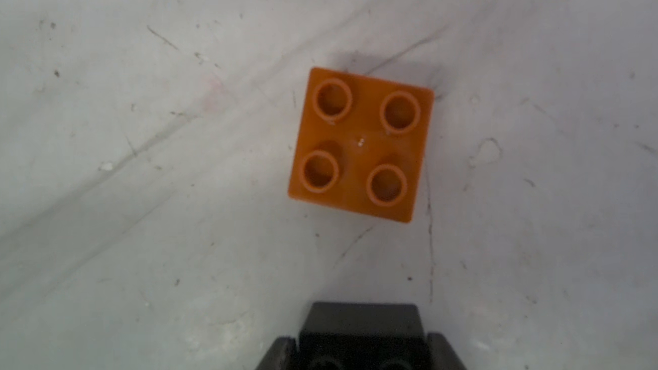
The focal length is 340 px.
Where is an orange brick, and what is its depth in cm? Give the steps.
Pixel: (360, 145)
Edges: (298, 132), (423, 156)
Span in pixels = √((423 - 298)² + (156 - 132)²) = 127 px
Physical span ≈ 3.1 cm
Depth = focal length · physical span / span in pixels = 340 · 3.1 / 127 = 8.3 cm
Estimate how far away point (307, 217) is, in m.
0.105
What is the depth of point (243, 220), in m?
0.106
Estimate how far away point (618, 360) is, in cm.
9.8
